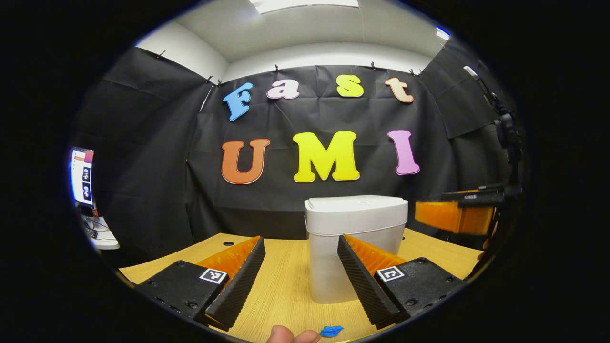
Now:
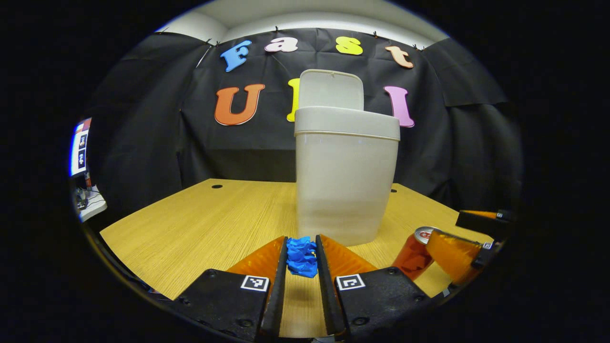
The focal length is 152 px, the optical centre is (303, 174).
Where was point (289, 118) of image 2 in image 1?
[296, 178]
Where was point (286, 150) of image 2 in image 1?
[295, 212]
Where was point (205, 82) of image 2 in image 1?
[210, 131]
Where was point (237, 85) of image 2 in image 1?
[242, 139]
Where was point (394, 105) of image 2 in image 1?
[399, 151]
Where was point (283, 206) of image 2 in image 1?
[295, 267]
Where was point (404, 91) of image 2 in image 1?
[407, 134]
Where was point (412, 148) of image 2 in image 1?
[420, 192]
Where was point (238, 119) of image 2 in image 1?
[246, 178]
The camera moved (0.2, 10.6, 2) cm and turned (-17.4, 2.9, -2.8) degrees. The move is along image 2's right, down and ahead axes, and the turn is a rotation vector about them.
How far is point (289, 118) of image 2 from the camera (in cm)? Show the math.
In image 1: (296, 178)
Lens distortion: too large to triangulate
Estimated depth ≈ 73.5 cm
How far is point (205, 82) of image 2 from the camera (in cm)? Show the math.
In image 1: (210, 131)
Lens distortion: too large to triangulate
Estimated depth ≈ 64.2 cm
